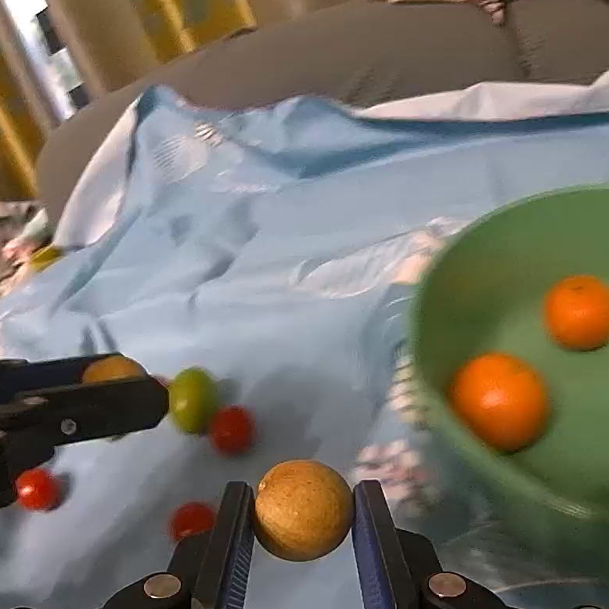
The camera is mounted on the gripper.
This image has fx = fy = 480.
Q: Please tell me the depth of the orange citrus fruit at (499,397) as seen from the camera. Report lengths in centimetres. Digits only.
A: 19.7
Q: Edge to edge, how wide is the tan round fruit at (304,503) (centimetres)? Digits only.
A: 2.3
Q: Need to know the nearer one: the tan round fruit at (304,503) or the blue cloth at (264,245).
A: tan round fruit
